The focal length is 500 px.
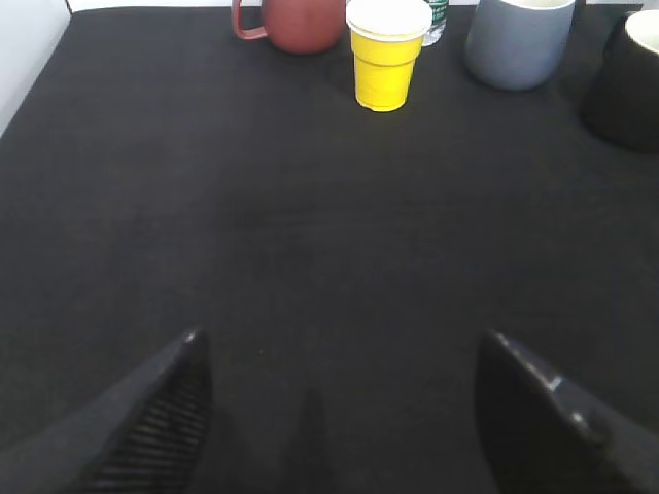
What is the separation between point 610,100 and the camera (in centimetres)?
42.7

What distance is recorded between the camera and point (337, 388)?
28.8 centimetres

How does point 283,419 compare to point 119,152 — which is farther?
point 119,152

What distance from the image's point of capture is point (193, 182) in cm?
40.0

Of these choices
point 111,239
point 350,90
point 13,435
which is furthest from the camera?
point 350,90

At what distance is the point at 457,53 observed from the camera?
524 millimetres

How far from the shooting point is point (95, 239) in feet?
1.191

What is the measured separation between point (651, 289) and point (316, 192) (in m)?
0.236

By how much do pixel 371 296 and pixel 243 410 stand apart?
0.343ft

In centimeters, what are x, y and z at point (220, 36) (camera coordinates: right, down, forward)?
(-11.8, -20.9, 55.0)

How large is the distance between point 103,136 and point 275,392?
0.930 ft

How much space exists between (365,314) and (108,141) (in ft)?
0.894

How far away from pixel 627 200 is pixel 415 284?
18.3 cm

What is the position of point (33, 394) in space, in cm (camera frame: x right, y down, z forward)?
(-16.7, 9.3, 28.7)

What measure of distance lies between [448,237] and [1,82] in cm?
44.6

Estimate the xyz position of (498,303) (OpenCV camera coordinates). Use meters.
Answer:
(0.108, 0.046, 0.324)

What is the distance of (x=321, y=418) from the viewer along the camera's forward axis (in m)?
0.277

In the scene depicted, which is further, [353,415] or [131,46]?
[131,46]

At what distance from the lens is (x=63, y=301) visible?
1.078 ft

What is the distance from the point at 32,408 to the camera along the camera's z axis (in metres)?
0.283

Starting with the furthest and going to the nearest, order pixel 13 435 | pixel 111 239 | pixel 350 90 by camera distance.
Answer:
pixel 350 90 → pixel 111 239 → pixel 13 435

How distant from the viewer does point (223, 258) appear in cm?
35.0

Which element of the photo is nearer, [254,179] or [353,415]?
[353,415]
